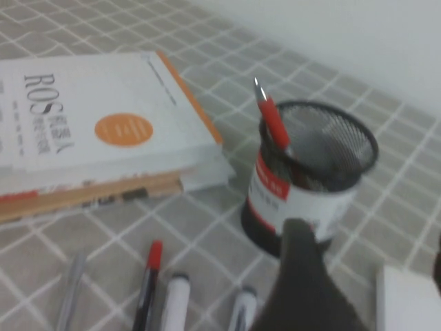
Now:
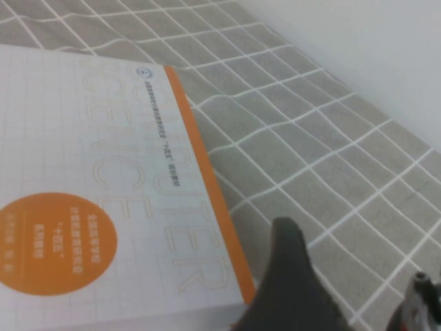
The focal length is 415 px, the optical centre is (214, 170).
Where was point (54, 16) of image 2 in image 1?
[79, 39]
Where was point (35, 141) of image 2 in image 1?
[101, 95]
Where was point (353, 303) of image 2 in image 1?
on the gripper
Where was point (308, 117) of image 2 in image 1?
[254, 69]
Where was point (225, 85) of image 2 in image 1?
[196, 60]
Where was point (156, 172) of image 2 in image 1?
[163, 100]
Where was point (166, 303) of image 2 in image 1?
[180, 145]
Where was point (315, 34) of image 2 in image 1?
[254, 15]
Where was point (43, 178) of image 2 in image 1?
[111, 109]
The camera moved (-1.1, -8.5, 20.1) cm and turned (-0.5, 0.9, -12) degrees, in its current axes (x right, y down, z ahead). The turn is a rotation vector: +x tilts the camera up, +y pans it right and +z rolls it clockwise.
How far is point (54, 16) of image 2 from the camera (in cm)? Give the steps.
In image 1: (79, 39)
Lens distortion: small
With the camera's turn undone = (79, 39) rotated by (0.5, -0.9, 12) degrees = (102, 8)
Disparity in x = 102 - 54 = 48 px
Pixels from centre = 102 - 214 = -112 px
Depth = (focal length × move right - pixels from centre × move ahead) / disparity = (415 × (-1.1) - (-112) × 20.1) / 48 = (-456.5 - (-2251.2)) / 48 = 1794.7 / 48 = 37.4 cm
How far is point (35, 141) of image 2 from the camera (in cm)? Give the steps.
In image 1: (101, 95)
Lens distortion: small
With the camera's turn undone = (101, 95) rotated by (0.5, -0.9, 12) degrees = (112, 68)
Disparity in x = 112 - 35 = 77 px
Pixels from centre = 112 - 214 = -102 px
Depth = (focal length × move right - pixels from centre × move ahead) / disparity = (415 × (-1.1) - (-102) × 20.1) / 77 = (-456.5 - (-2050.2)) / 77 = 1593.7 / 77 = 20.7 cm
